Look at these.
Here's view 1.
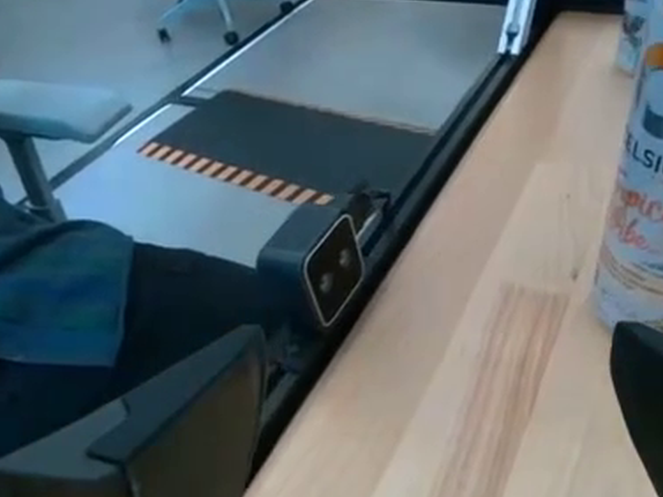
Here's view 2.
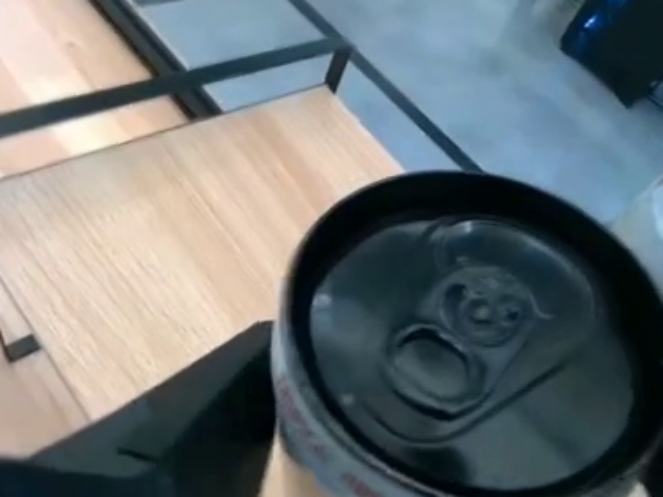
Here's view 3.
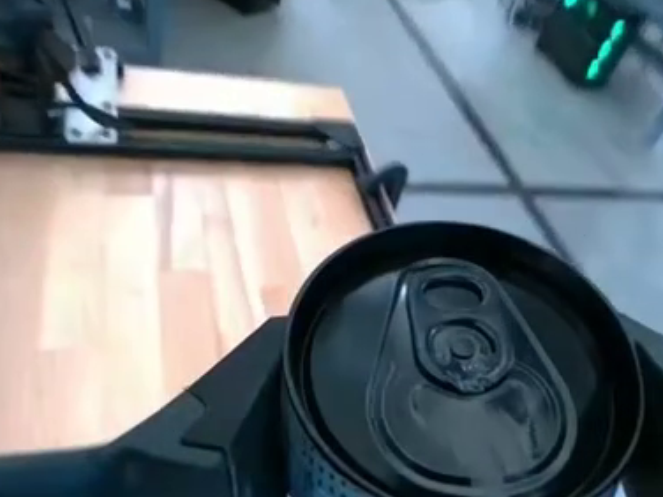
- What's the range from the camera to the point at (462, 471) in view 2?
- approximately 0.069 meters
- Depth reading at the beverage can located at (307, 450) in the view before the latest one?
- approximately 0.076 meters
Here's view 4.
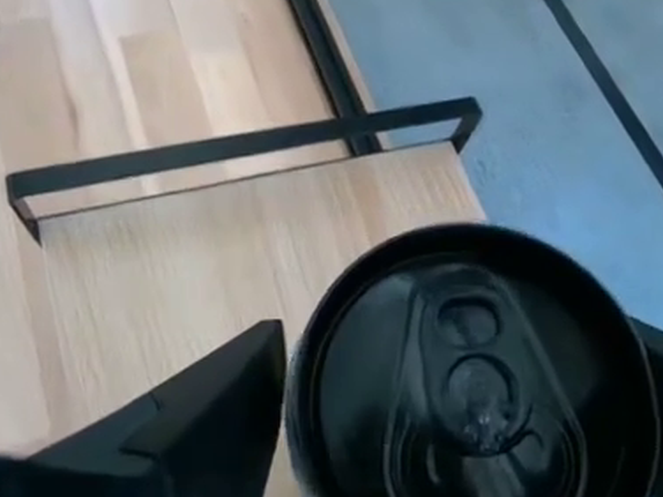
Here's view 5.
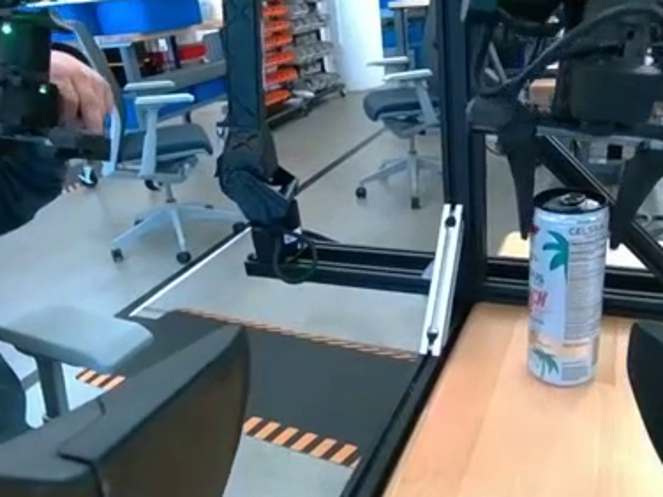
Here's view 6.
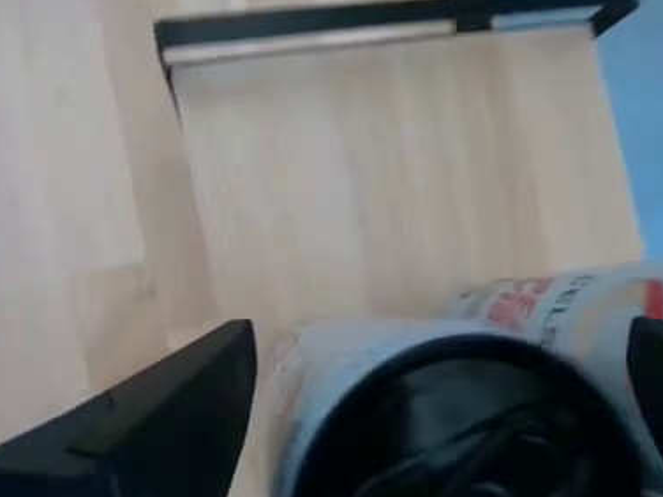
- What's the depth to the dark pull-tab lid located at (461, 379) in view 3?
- approximately 0.083 meters
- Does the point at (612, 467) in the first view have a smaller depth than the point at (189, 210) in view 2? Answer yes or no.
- yes
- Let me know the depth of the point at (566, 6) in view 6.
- approximately 0.235 meters
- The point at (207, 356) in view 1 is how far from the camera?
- approximately 0.092 meters
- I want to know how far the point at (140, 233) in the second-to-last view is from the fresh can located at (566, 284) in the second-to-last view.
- approximately 2.901 meters
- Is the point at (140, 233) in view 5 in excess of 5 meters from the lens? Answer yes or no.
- no
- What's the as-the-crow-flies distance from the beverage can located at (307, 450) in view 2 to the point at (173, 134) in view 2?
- approximately 0.241 meters
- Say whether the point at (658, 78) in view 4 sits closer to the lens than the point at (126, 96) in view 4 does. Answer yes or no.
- no
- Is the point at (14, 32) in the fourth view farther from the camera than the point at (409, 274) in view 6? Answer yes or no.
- yes
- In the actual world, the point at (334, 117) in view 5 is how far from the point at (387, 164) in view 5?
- approximately 1.742 meters
